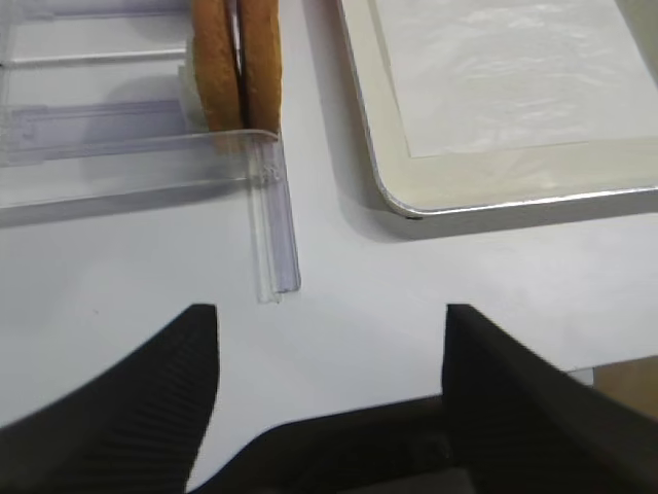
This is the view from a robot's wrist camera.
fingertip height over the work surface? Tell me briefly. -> The tool tip's height over the work surface is 16.8 centimeters.
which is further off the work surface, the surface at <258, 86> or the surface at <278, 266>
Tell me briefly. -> The one that's higher is the surface at <258, 86>.
